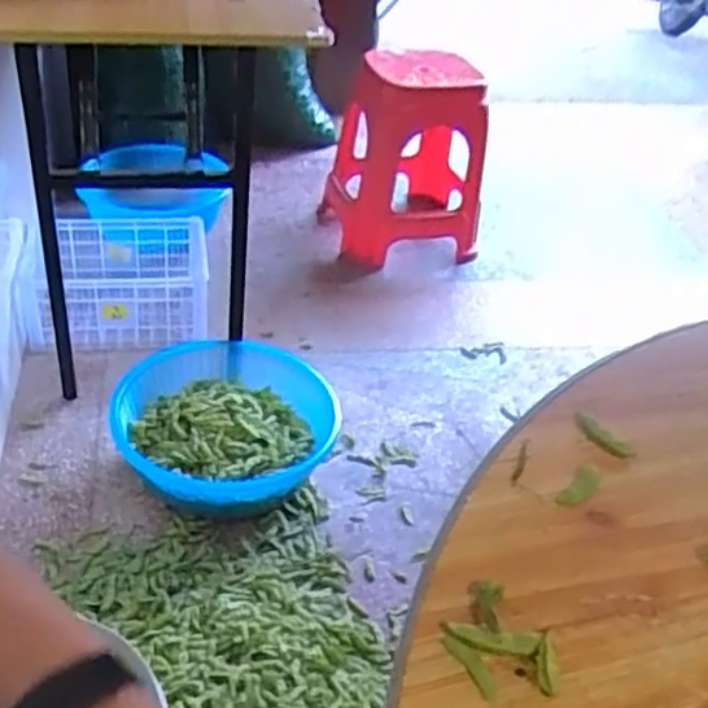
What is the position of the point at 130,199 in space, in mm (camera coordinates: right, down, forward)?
(-556, -383, 2044)

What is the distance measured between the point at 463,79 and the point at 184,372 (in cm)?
98.5

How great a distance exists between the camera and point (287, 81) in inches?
101.22

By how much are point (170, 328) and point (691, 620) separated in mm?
1569

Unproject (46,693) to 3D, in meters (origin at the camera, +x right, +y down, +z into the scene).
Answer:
(-0.122, 0.134, 0.307)

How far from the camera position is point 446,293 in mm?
2252

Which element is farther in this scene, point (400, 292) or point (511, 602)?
point (400, 292)

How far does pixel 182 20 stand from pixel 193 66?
0.737 feet

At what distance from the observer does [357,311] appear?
2.16 m

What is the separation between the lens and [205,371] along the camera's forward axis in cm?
169.4

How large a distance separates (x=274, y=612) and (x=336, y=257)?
1.25m

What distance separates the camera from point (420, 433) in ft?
5.82

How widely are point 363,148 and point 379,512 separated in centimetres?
130.1

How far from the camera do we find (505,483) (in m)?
0.57

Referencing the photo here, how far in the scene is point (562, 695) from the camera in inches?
17.47

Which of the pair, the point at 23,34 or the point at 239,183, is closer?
the point at 23,34

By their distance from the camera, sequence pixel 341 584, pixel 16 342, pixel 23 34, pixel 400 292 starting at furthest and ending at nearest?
pixel 400 292, pixel 16 342, pixel 341 584, pixel 23 34

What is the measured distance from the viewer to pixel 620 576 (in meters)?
0.52

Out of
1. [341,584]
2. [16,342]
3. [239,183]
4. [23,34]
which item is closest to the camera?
[23,34]

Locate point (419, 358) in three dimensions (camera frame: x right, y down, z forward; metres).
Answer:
(0.148, 0.014, 2.003)

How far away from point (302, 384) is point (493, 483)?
3.572 feet

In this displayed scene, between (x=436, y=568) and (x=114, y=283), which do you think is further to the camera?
(x=114, y=283)

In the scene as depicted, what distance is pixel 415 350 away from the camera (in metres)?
2.02
